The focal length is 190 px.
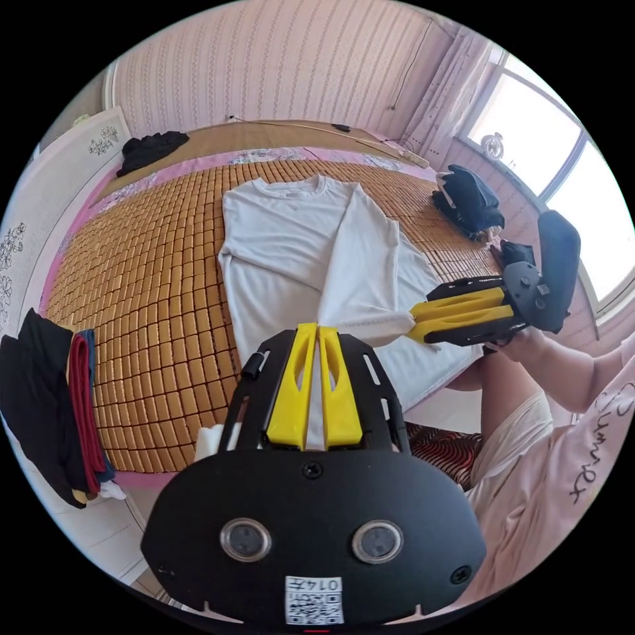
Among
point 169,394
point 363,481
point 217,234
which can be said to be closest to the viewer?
point 363,481

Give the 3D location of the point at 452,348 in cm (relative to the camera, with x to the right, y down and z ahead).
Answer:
(25.5, 4.6, 30.5)

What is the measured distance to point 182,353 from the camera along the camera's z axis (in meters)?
0.221

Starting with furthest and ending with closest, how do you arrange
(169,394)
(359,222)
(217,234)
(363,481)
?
(359,222) → (217,234) → (169,394) → (363,481)

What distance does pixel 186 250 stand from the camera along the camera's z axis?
284 millimetres

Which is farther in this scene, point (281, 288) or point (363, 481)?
point (281, 288)

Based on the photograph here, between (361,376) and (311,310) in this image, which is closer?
(361,376)

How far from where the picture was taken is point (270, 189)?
388 mm

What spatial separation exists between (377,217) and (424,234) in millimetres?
151

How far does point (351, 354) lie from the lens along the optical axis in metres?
0.096

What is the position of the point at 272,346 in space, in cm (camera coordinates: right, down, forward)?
(-2.6, 1.2, 9.9)

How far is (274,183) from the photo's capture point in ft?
1.312

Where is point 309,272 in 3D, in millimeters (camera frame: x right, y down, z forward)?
(-16, -86, 301)

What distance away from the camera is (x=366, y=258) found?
1.132 feet

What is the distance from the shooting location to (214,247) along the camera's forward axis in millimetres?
298

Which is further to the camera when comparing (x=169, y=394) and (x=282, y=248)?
(x=282, y=248)

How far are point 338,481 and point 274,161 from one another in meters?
0.754

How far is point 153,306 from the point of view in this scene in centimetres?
23.2

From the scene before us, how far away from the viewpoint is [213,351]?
9.17 inches

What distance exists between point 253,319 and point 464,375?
1.909 feet

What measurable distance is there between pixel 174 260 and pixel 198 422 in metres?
0.281

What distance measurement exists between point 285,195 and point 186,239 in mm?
248

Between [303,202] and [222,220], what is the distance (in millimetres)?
190
